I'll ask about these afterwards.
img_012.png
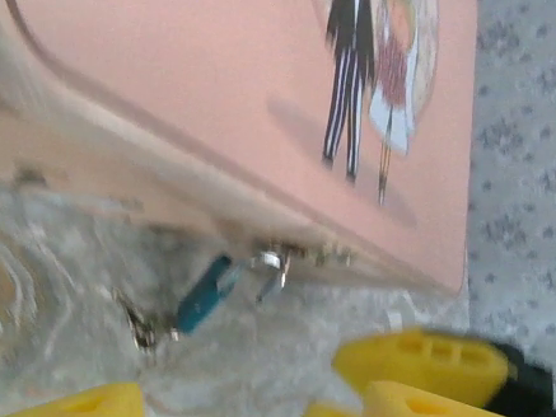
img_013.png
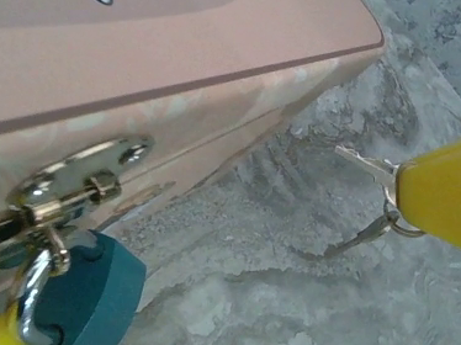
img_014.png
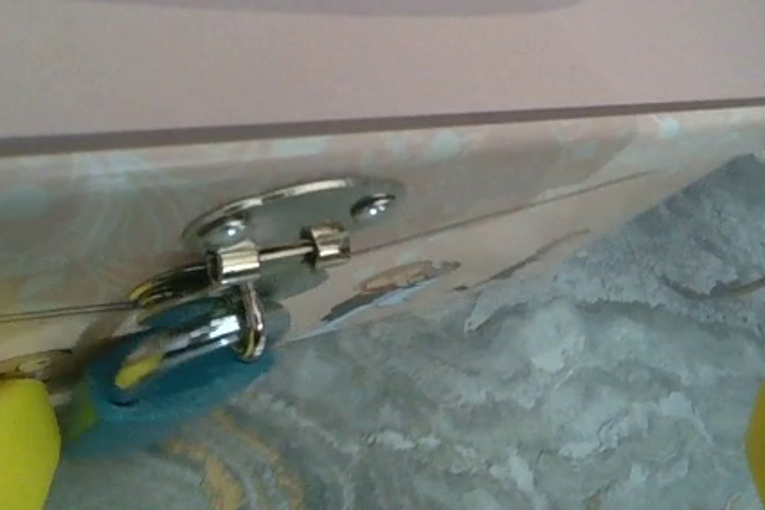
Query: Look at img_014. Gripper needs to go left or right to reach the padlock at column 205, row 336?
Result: left
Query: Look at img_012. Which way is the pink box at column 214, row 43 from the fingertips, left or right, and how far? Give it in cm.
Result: left: 0.8 cm
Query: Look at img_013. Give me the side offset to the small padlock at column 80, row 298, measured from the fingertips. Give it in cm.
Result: left: 3.4 cm
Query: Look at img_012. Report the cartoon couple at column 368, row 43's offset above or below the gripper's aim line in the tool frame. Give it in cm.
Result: up: 5.4 cm
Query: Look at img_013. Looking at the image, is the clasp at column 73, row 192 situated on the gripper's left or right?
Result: left
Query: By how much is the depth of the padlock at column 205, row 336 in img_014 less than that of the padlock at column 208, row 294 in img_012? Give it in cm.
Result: 10.3 cm
